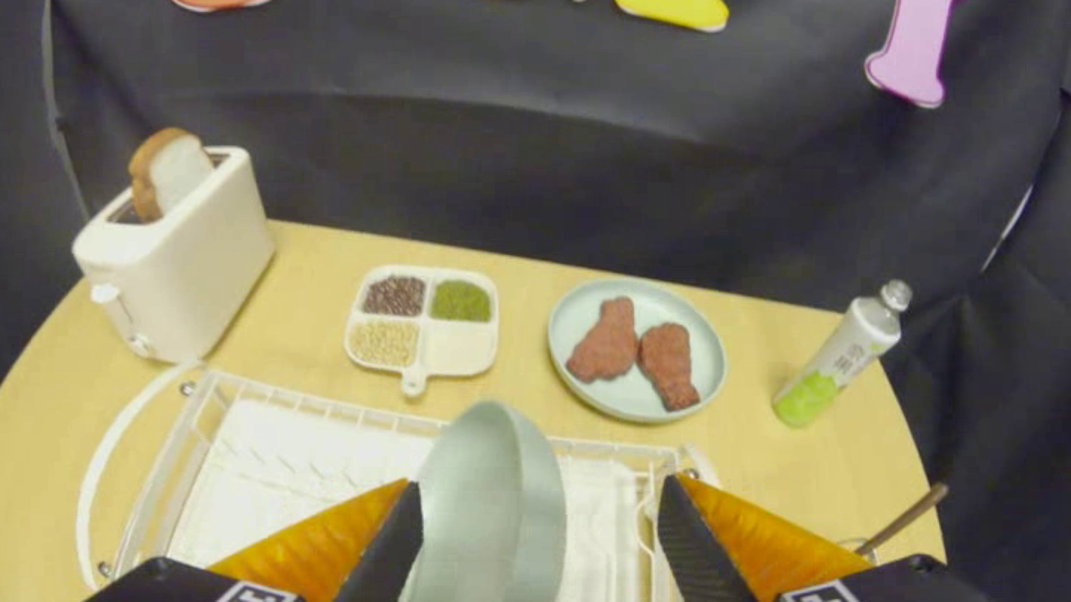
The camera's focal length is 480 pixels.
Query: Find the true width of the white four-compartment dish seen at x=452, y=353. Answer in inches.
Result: 6.3
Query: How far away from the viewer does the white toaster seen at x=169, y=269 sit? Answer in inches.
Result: 12.4
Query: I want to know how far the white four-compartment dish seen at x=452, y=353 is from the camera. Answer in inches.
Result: 18.3
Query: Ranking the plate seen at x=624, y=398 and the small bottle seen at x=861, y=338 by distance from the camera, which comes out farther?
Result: plate
